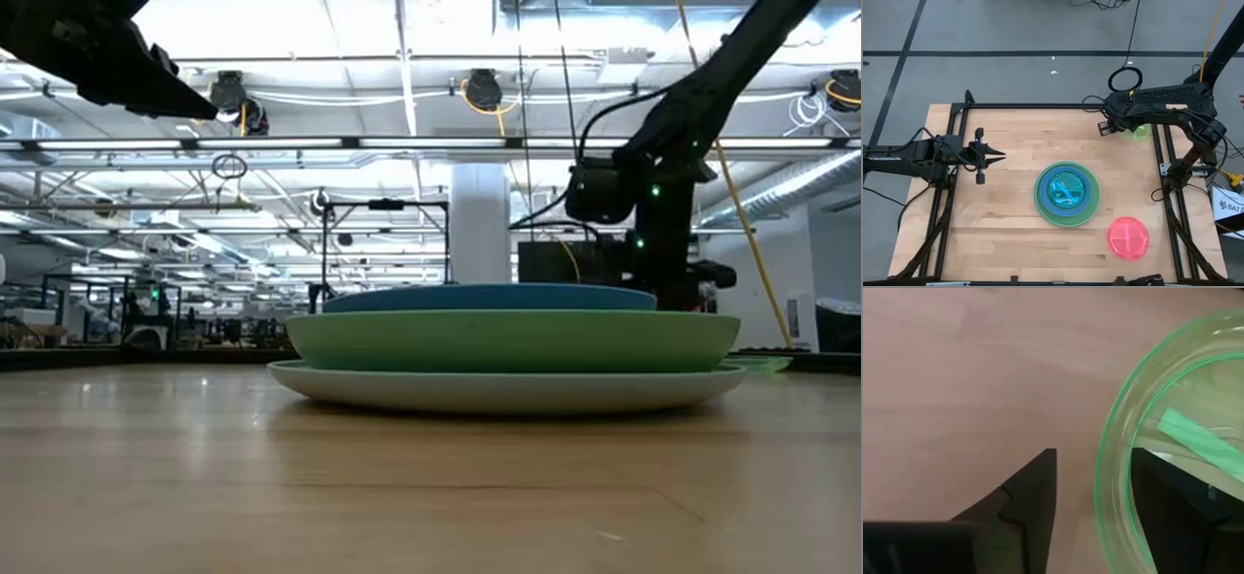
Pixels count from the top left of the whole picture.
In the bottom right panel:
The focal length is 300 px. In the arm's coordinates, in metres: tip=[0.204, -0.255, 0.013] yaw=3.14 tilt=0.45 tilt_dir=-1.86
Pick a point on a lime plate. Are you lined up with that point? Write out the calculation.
Lime plate: pixel (1230, 435)
Where the gripper would land: (1083, 455)
Offset right in the image ≈ 0.066 m
Offset up in the image ≈ 0.008 m
Image right, in the arm's axes = (cos(yaw), sin(yaw)) = (cos(3.14), sin(3.14)) = (-1.000, 0.002)
Image up, in the arm's axes = (-sin(yaw), cos(yaw)) = (-0.002, -1.000)
Move = offset right · image right + offset up · image up = 0.066 · (-1.000, 0.002) + 0.008 · (-0.002, -1.000) = (-0.066, -0.008) m
Target = tip + move = (0.204, -0.255) + (-0.066, -0.008) = (0.138, -0.263) m
Length of the move = √((-0.066)² + (-0.008)²) = 0.066 m
Lined up (within 0.02 m)? 0.066 ≥ 0.02, so no
